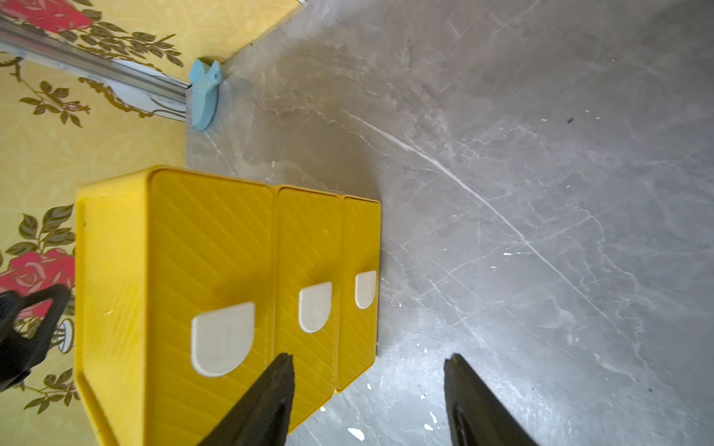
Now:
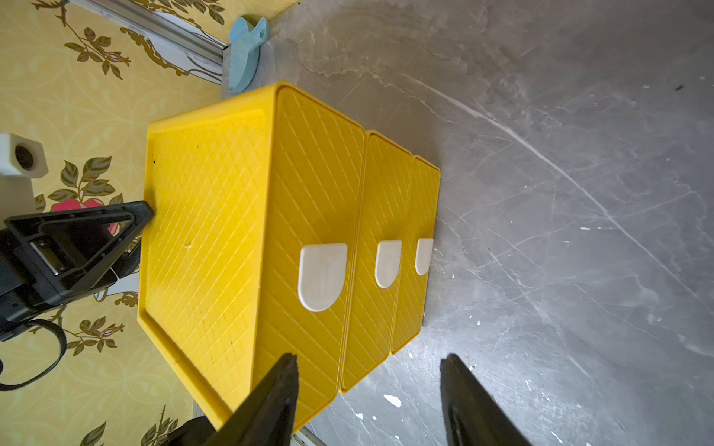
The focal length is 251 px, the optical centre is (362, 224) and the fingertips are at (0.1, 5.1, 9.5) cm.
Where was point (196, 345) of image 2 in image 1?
[116, 414]
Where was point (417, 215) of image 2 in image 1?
[354, 250]
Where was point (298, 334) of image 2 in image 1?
[204, 399]
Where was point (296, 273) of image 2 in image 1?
[190, 343]
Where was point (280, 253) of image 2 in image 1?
[172, 325]
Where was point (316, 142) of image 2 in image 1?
[207, 212]
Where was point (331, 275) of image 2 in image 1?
[235, 336]
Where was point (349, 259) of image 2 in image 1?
[264, 313]
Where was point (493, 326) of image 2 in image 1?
[438, 353]
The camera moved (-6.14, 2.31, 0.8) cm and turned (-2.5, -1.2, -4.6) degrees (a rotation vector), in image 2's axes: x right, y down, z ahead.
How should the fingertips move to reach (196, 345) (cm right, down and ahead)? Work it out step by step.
Match in image 1: (116, 414)
Lens distortion: small
Corrected for the turn = (116, 414) rotated by (2.5, 1.2, 4.6) degrees = (120, 375)
Shift in x = 120 - 196 = -76 px
Pixels from centre = 120 - 362 = -242 px
Depth = (focal length * move right - pixels from centre * move ahead) / shift = (251 * (-6.14) - (-242) * 0.8) / (-76) = (-1541.14 - (-193.6)) / (-76) = -1347.54 / (-76) = 17.7 cm
Right of the camera: about -11.7 cm
Down from the camera: about 8.1 cm
Offset = (right, down, depth) - fingertips = (-11.7, 8.1, 17.7) - (0.1, 5.1, 9.5) = (-11.8, 3.0, 8.2) cm
Between the fingers? no
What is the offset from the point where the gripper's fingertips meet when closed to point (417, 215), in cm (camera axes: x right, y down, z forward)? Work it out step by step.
Match in image 1: (354, 250)
Lens distortion: small
Corrected for the turn = (354, 250) rotated by (2.5, 1.2, 4.6) degrees = (358, 238)
Shift in x = 358 - 417 = -59 px
Pixels from centre = 358 - 362 = -4 px
Depth = (focal length * move right - pixels from centre * move ahead) / shift = (251 * (-6.14) - (-4) * 0.8) / (-59) = (-1541.14 - (-3.2)) / (-59) = -1537.94 / (-59) = 26.1 cm
Right of the camera = (x - centre x) * depth / focal length = (417 - 362) * 26.1 / 251 = 5.7 cm
Down from the camera = (y - centre y) * depth / focal length = (215 - 224) * 26.1 / 251 = -0.9 cm
Offset = (right, down, depth) - fingertips = (5.7, -0.9, 26.1) - (0.1, 5.1, 9.5) = (5.6, -6.0, 16.6) cm
Between the fingers? no
